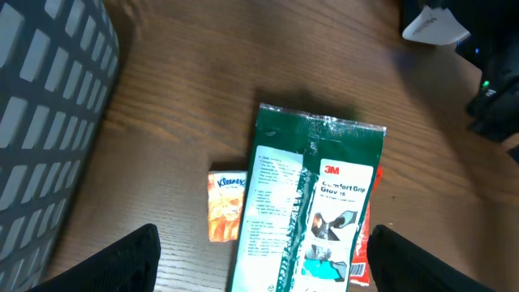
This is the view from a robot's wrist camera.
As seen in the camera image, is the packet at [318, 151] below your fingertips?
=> No
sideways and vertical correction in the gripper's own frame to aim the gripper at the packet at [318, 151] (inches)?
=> Right: 2.4 in, then down: 2.2 in
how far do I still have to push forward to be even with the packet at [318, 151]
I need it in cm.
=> 18.1 cm
